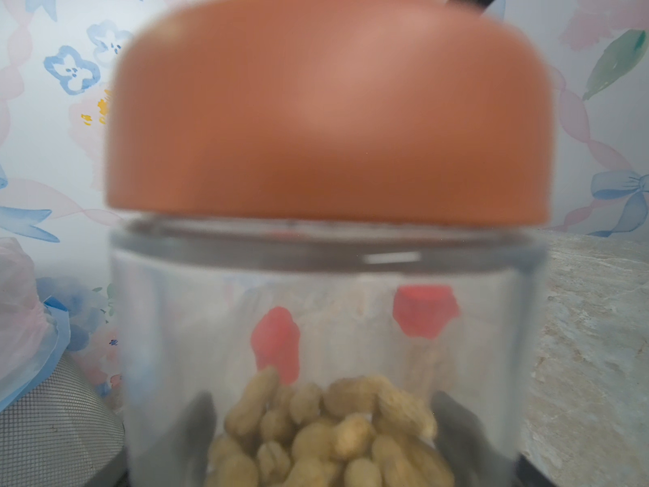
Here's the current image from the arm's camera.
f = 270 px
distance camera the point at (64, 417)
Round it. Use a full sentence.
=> Relative to the camera, the point at (64, 417) sits at a depth of 28 cm.
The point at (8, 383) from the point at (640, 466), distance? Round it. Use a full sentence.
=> The vector from the point at (8, 383) to the point at (640, 466) has a length of 54 cm.
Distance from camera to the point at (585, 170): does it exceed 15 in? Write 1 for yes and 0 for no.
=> 1
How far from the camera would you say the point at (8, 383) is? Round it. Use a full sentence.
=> The camera sees the point at (8, 383) at a depth of 23 cm.
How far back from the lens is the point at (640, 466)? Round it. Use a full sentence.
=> From the lens, the point at (640, 466) is about 23 cm away.
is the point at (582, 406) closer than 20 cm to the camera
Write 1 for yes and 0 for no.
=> 0
